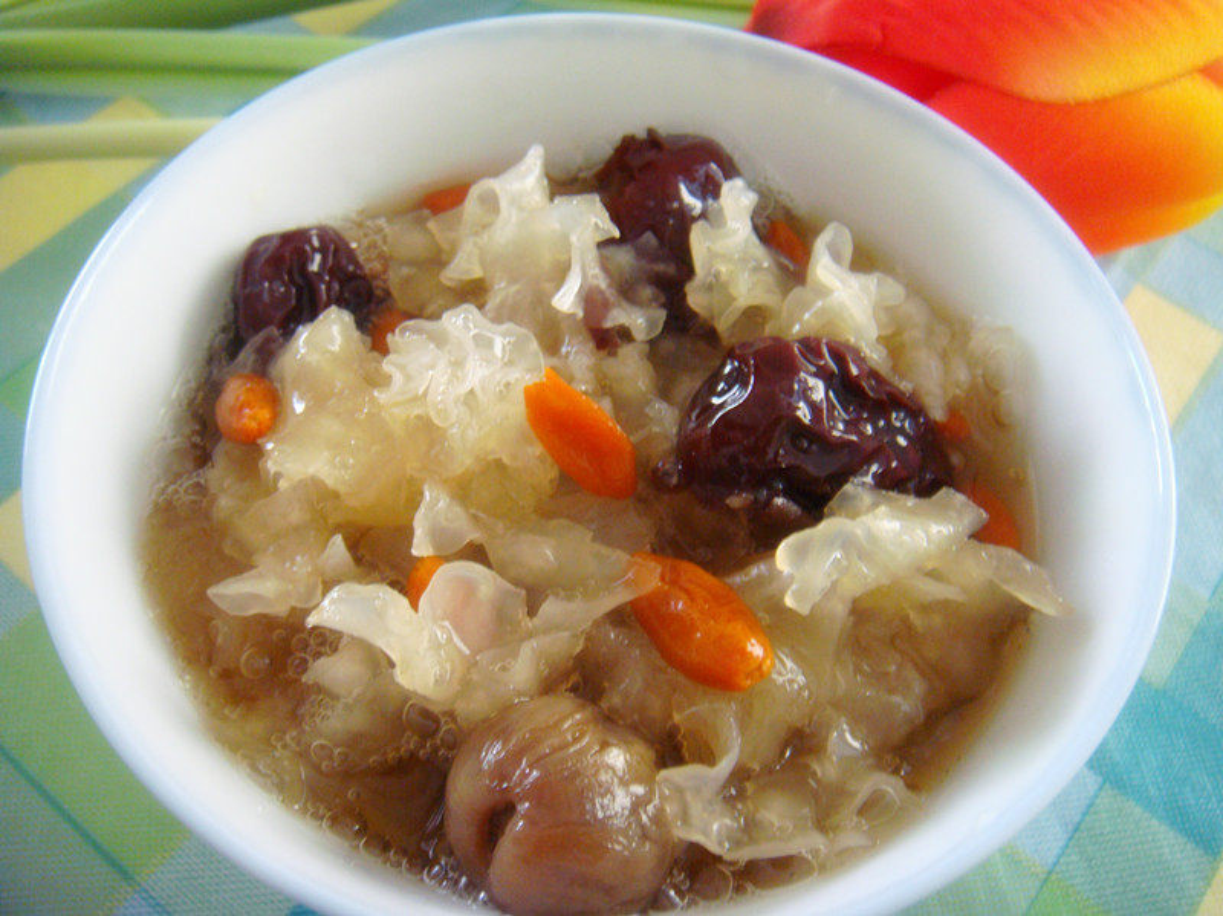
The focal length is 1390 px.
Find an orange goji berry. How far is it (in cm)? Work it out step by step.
Location: (702, 626)
Edges: (633, 557), (760, 679)
Apparent size = sqrt((760 - 633)^2 + (679 - 557)^2) = 176 px
Physical size ≈ 1.7 cm
Depth = focal length * physical size / apparent size = 1390 * 1.7 / 176 = 13.4 cm
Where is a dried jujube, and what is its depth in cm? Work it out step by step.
Location: (803, 428)
Edges: (681, 425), (934, 432)
Apparent size = sqrt((934 - 681)^2 + (432 - 425)^2) = 253 px
Physical size ≈ 2.6 cm
Depth = focal length * physical size / apparent size = 1390 * 2.6 / 253 = 14.3 cm
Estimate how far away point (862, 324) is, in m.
0.151
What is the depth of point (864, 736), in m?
0.137
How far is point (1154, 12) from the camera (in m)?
0.167
